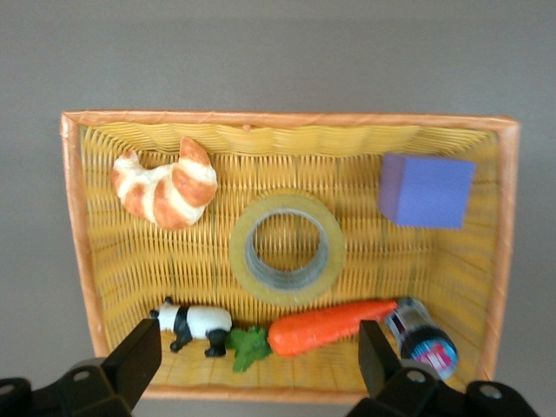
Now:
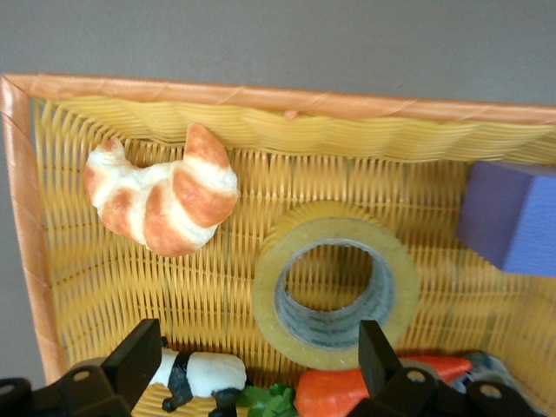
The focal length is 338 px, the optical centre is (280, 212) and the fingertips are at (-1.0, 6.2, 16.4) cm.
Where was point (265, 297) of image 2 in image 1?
[238, 254]
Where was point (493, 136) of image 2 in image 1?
[385, 135]
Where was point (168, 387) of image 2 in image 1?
[174, 331]
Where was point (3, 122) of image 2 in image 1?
[62, 142]
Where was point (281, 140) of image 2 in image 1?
[246, 145]
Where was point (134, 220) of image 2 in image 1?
[146, 203]
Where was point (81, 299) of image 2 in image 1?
[110, 264]
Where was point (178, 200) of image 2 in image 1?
[176, 188]
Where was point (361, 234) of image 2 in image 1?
[300, 204]
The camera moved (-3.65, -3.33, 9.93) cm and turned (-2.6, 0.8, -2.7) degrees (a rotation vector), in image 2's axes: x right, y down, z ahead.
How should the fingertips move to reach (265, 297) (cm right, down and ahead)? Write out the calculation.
In image 1: (238, 254)
Lens distortion: small
Without the rotation = (238, 254) rotated by (2.6, -0.8, 2.7) degrees = (232, 236)
Parallax in y = 236 - 297 = -61 px
Pixels from centre = 236 - 212 = 24 px
Depth = (focal length · move down - pixels from centre · move ahead) / parallax = (338 · (-3.33) - 24 · 9.93) / (-61) = (-1125.54 - 238.32) / (-61) = -1363.86 / (-61) = 22.4 cm
Right of the camera = (x - centre x) · depth / focal length = (265 - 280) · 22.4 / 338 = -1.0 cm
Down from the camera = (y - centre y) · depth / focal length = (297 - 212) · 22.4 / 338 = 5.6 cm
From the fingertips = (right, down, depth) - fingertips = (-1.0, 5.6, 22.4) - (-1.0, 6.2, 16.4) = (0.0, -0.6, 6.0) cm
Is that point where the fingertips would close? no
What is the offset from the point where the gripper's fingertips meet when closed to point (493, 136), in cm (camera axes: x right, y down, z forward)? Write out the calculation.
In image 1: (385, 135)
Lens distortion: small
Without the rotation = (385, 135) rotated by (2.6, -0.8, 2.7) degrees = (385, 124)
Parallax in x = 385 - 493 = -108 px
Pixels from centre = 385 - 280 = 105 px
Depth = (focal length · move right - pixels from centre · move ahead) / parallax = (338 · (-3.65) - 105 · 9.93) / (-108) = (-1233.7 - 1042.65) / (-108) = -2276.35 / (-108) = 21.1 cm
Right of the camera ≈ 13.5 cm
Down from the camera ≈ -4.7 cm
From the fingertips = (right, down, depth) - fingertips = (13.5, -4.7, 21.1) - (-1.0, 6.2, 16.4) = (14.5, -10.9, 4.7) cm
Is that point where the fingertips would close? no
